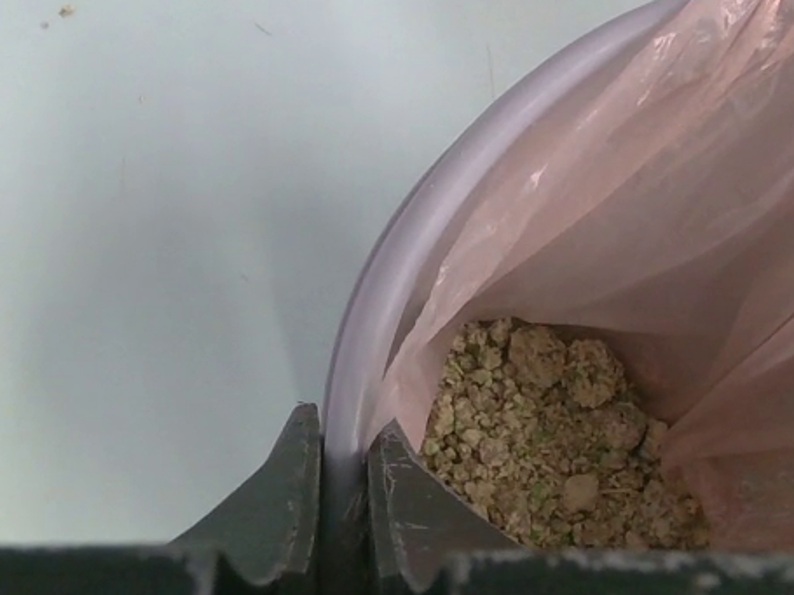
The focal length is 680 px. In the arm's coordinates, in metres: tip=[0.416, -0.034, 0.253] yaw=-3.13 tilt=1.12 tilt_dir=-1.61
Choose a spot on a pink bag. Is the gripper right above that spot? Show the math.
Pink bag: pixel (711, 220)
Where the gripper would land: (350, 419)
Error right in the picture ≈ 0.109 m
Error up in the picture ≈ 0.062 m
Picture right, in the arm's axes = (cos(yaw), sin(yaw)) = (cos(-3.13), sin(-3.13)) = (-1.000, -0.012)
Picture up, in the arm's axes = (-sin(yaw), cos(yaw)) = (0.012, -1.000)
Move = error right × picture right + error up × picture up = 0.109 × (-1.000, -0.012) + 0.062 × (0.012, -1.000) = (-0.108, -0.063) m
New position = tip + move = (0.416, -0.034) + (-0.108, -0.063) = (0.308, -0.097) m
Length of the move = √((-0.108)² + (-0.063)²) = 0.125 m
Lined up (within 0.02 m)? 0.125 ≥ 0.02, so no
